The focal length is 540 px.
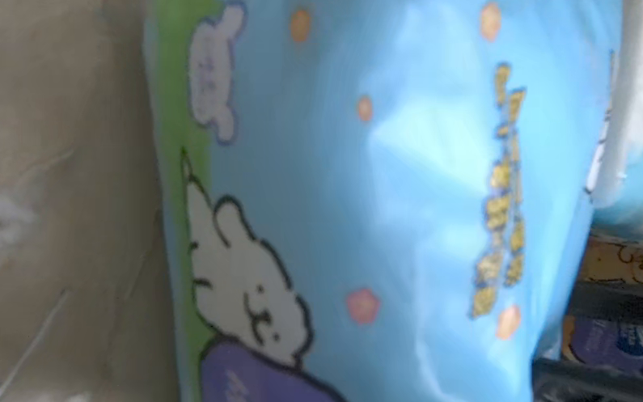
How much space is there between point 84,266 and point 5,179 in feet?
0.062

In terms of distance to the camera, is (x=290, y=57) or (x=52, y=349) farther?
(x=52, y=349)

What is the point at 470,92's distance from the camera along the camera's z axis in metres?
0.067

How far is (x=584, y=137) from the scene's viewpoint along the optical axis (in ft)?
0.284

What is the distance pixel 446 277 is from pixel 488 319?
0.011 m

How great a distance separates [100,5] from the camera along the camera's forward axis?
3.45 inches

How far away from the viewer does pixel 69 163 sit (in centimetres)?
8.8

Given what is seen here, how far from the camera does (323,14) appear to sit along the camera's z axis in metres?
0.064

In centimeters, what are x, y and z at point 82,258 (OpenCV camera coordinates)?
(-4.1, 0.9, 9.2)

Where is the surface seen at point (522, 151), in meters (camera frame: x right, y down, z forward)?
(0.027, -0.006, 0.075)

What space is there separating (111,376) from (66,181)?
36 millimetres

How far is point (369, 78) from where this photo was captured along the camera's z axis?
0.062m

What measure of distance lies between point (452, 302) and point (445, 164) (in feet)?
0.059

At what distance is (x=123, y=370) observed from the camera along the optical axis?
101mm

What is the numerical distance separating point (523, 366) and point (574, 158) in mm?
32

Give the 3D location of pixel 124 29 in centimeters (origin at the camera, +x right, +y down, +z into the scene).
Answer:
(-3.3, -2.7, 9.1)

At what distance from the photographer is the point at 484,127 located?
69mm

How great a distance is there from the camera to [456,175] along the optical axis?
69 millimetres

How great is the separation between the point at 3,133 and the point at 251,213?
3.9 cm
